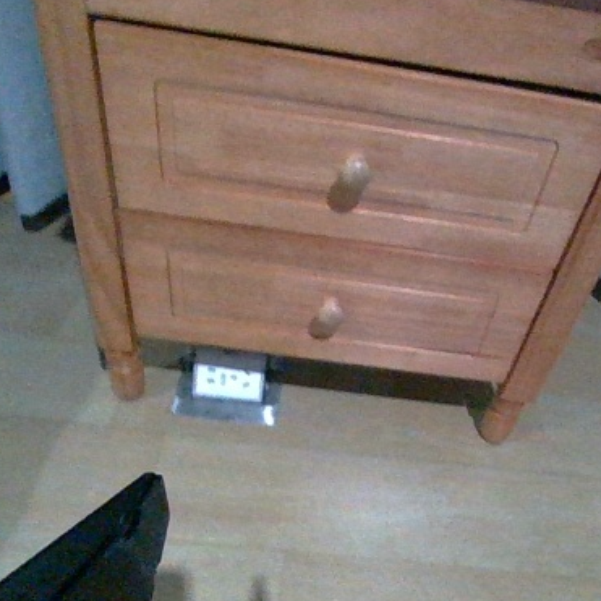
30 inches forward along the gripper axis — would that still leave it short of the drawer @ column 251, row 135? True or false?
false
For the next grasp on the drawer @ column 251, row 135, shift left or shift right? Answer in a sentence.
With respect to the fingers, the drawer @ column 251, row 135 is located on the left.
